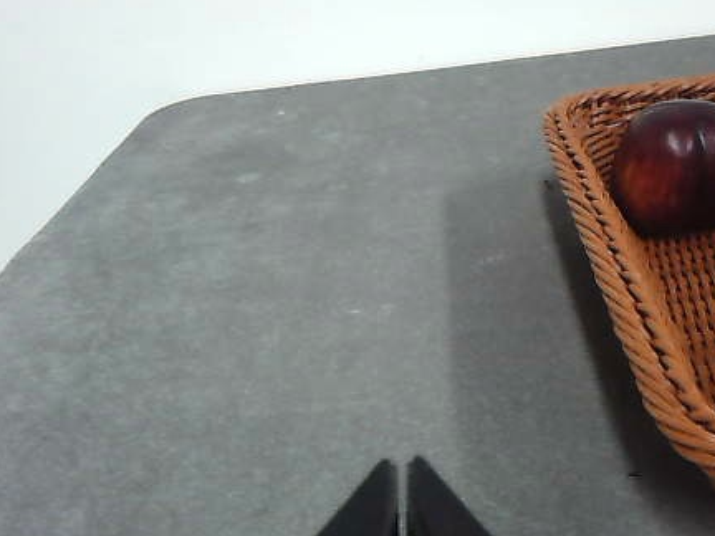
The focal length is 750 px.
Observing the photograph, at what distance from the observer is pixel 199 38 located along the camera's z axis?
0.715 metres

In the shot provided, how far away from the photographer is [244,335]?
0.374 metres

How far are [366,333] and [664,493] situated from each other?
15.6 centimetres

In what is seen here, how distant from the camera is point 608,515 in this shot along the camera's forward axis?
24.5cm

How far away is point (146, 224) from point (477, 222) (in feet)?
0.724

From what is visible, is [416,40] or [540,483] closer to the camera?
[540,483]

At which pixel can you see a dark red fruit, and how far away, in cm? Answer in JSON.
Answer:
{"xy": [677, 164], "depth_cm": 34.2}

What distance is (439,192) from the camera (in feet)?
1.584

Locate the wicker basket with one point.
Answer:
(674,336)

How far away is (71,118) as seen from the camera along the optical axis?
0.759 metres

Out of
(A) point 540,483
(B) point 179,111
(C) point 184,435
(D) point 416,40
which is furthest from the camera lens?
(B) point 179,111

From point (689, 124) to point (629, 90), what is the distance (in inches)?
3.08

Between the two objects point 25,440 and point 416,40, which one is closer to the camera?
point 25,440

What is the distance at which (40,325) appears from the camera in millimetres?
415

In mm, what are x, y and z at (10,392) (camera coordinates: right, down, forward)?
(-163, 59, 364)

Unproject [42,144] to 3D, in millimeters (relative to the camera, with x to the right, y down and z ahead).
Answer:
(-311, -121, 775)

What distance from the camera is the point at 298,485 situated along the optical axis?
0.281 metres

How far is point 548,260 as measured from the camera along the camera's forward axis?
38.9 cm

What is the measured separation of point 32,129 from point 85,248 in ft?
1.110
